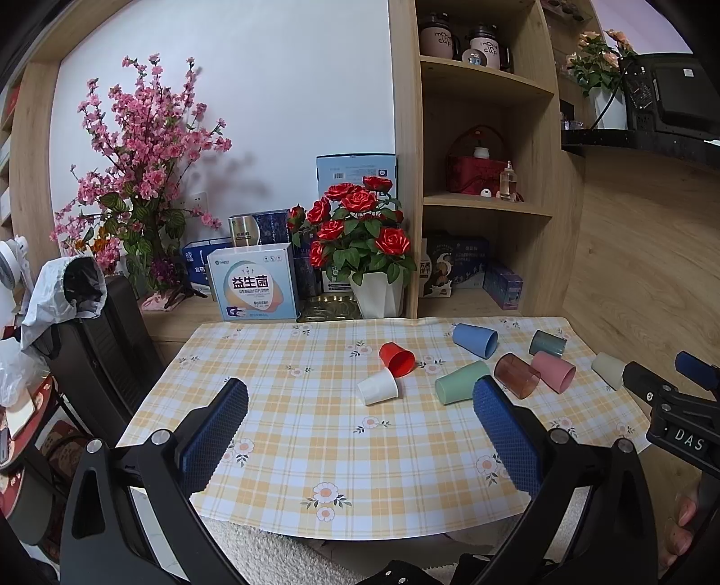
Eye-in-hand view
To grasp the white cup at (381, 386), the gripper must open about 68 mm.
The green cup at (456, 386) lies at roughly 469 mm from the camera.
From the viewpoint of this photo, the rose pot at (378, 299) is 737 mm away.
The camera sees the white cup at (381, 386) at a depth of 483 mm.
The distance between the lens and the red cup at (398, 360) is 586 mm.
